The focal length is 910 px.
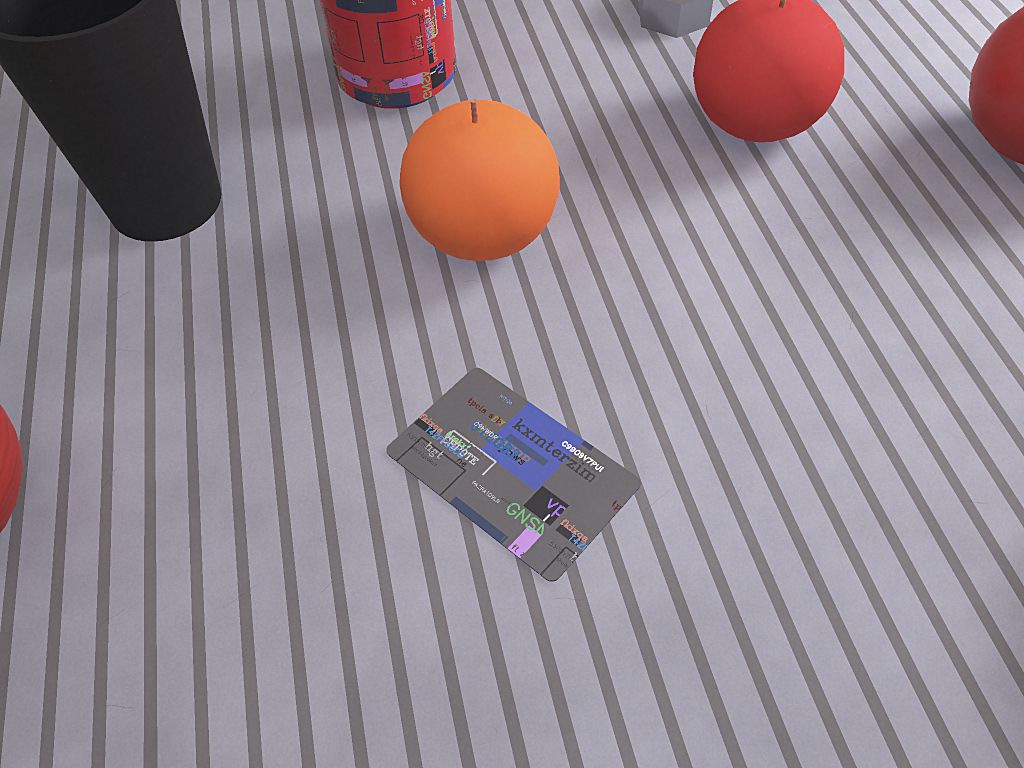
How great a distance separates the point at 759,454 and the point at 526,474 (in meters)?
0.090

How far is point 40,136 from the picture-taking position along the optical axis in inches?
18.71

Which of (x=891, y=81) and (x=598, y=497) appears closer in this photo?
(x=598, y=497)

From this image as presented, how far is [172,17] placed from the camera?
1.185 ft

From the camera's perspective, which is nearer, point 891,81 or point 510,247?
point 510,247

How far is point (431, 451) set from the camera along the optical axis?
0.353 m

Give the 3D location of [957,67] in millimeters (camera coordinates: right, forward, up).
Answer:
(238, 486, 169)

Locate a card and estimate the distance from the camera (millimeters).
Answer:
(514, 472), 347 millimeters

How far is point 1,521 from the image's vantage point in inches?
12.41

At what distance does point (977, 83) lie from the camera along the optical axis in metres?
0.420

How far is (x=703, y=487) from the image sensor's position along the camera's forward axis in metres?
0.341

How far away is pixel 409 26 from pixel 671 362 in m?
0.209

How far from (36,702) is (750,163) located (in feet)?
1.237

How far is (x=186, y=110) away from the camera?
38.8 centimetres

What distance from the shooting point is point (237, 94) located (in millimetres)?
491

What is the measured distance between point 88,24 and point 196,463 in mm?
202

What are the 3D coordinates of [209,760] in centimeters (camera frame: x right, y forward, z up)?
(-9.6, 28.9, -12.0)

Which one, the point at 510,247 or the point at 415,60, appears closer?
the point at 510,247
